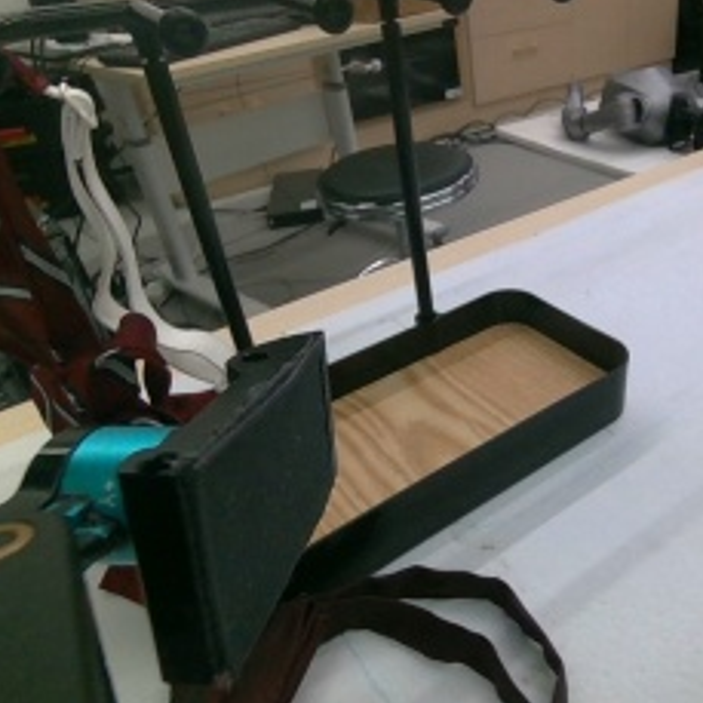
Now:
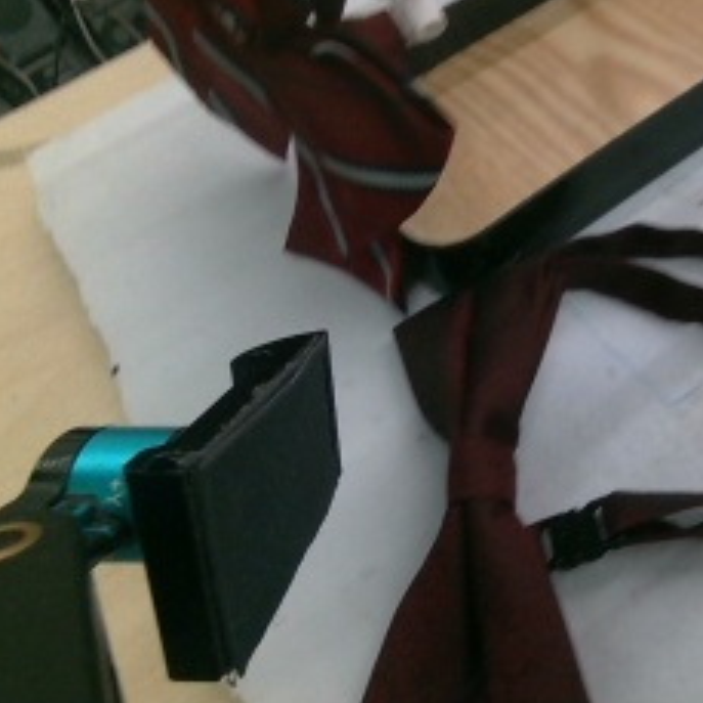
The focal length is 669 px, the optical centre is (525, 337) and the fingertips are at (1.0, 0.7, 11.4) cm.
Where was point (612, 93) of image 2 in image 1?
[420, 452]
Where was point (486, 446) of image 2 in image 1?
out of view
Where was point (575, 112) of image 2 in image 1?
[387, 467]
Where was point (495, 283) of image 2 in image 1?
[276, 623]
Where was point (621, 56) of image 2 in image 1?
[435, 422]
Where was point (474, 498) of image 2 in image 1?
out of view
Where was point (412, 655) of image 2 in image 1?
out of view
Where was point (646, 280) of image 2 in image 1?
[419, 621]
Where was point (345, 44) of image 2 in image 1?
[156, 419]
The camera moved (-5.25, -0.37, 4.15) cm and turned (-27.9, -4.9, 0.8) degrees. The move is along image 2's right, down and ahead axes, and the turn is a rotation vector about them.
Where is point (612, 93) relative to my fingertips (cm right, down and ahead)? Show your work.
Match in image 1: (420, 452)
Lens distortion: small
Without the rotation = (420, 452) rotated by (27.9, 4.9, -0.8) degrees = (476, 119)
Disparity in x = 476 − 612 = -136 px
Pixels from centre = 476 − 525 = -49 px
Depth = (focal length × move right − pixels from centre × move ahead) / disparity = (669 × (-5.25) − (-49) × 4.15) / (-136) = (-3512.25 − (-203.35)) / (-136) = -3308.9 / (-136) = 24.3 cm
Right of the camera = (x − centre x) × depth / focal length = (612 − 525) × 24.3 / 669 = 3.2 cm
Down from the camera = (y − centre y) × depth / focal length = (93 − 337) × 24.3 / 669 = -8.9 cm
From the fingertips = (right, down, depth) − fingertips = (3.2, -8.9, 24.3) − (1.0, 0.7, 11.4) = (2.2, -9.6, 12.9) cm
Would the fingertips close on that exact spot? no
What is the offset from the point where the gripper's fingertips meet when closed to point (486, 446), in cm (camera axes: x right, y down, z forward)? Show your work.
Match in image 1: out of view, so can't triangulate
Depth by eye ≈ 16.9 cm
Right of the camera = (x − centre x) × depth / focal length = (486 − 525) × 16.9 / 669 = -1.0 cm
Down from the camera = (y − centre y) × depth / focal length = (446 − 337) × 16.9 / 669 = 2.8 cm
From the fingertips = (right, down, depth) − fingertips = (-1.0, 2.8, 16.9) − (1.0, 0.7, 11.4) = (-2.0, 2.1, 5.5) cm
Would the fingertips close on that exact spot? no
